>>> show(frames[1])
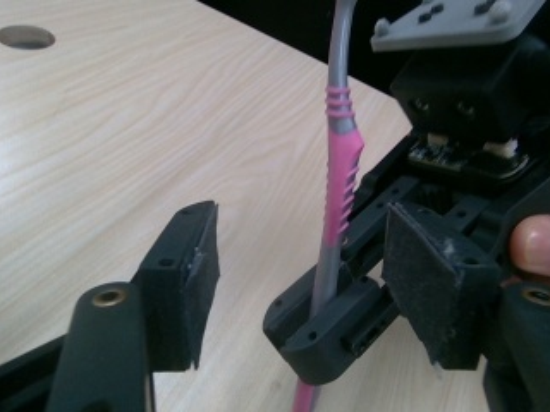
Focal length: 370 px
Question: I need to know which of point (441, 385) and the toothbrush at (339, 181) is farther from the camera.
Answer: point (441, 385)

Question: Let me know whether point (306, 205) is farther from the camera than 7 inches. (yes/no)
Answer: yes

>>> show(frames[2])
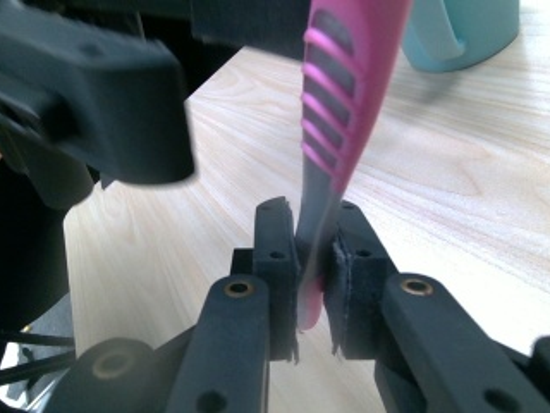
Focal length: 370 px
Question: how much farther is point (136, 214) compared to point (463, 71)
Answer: 4.4 inches

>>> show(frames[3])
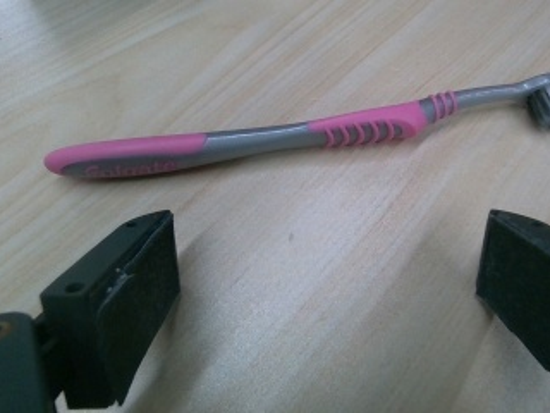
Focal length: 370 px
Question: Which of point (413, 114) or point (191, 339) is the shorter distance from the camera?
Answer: point (191, 339)

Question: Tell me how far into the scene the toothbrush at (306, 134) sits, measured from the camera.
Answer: 4.5 inches

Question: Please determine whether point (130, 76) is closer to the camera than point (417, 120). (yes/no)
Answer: no

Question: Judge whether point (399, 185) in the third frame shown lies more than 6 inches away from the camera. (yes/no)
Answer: no

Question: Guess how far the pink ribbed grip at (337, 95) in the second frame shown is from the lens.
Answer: 2.3 inches

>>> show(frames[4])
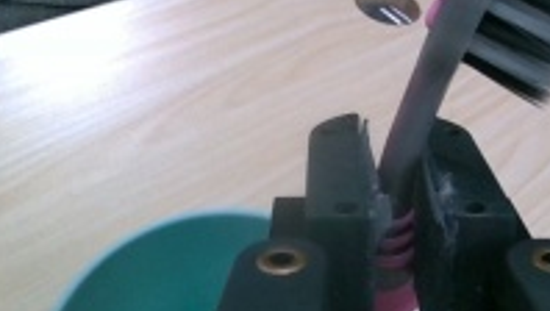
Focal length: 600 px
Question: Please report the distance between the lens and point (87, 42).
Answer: 13.8 inches

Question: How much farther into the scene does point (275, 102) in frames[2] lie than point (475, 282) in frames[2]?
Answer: 7.1 inches

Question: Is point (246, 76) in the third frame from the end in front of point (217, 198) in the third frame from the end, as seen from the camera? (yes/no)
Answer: no

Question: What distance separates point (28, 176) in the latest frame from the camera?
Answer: 11.3 inches

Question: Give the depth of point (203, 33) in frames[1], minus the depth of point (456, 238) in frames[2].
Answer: 11.6 inches

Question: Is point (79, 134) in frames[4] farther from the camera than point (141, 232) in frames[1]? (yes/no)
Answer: yes

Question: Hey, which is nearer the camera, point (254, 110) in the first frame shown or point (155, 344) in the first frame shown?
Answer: point (155, 344) in the first frame shown

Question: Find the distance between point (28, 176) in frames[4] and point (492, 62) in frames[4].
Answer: 9.8 inches

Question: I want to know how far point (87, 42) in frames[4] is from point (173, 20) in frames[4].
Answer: 2.1 inches

